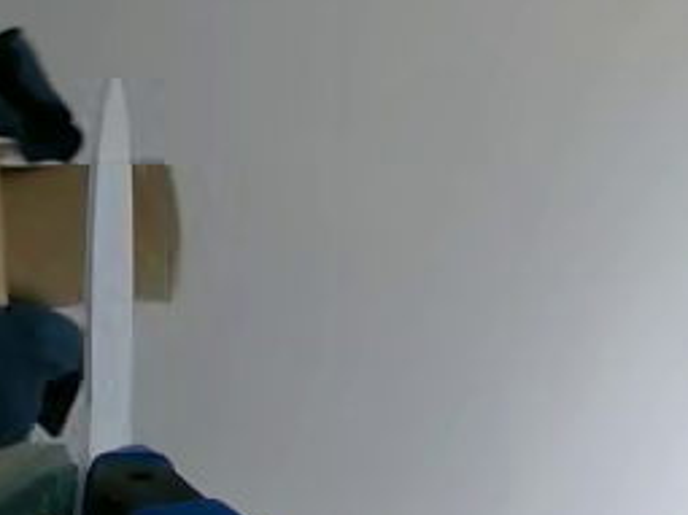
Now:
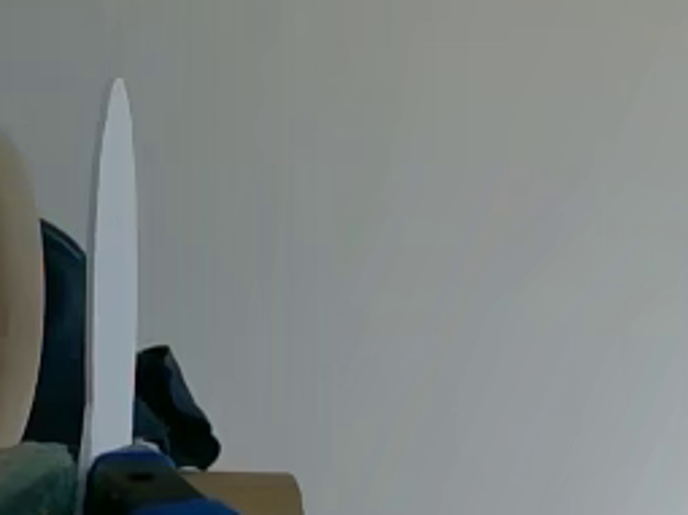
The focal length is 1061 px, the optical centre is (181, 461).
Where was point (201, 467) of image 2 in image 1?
[62, 159]
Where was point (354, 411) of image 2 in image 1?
[243, 107]
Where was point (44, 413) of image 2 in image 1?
out of view
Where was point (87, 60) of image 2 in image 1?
out of view
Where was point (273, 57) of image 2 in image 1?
out of view
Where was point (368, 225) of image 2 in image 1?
out of view
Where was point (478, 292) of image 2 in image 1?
out of view
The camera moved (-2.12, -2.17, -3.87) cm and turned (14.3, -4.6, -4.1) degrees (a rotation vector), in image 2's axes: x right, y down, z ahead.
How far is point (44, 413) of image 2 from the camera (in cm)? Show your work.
In image 1: out of view, so can't triangulate
Depth ≈ 57.7 cm
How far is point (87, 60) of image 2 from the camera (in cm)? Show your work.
In image 1: out of view, so can't triangulate
Depth ≈ 98.5 cm
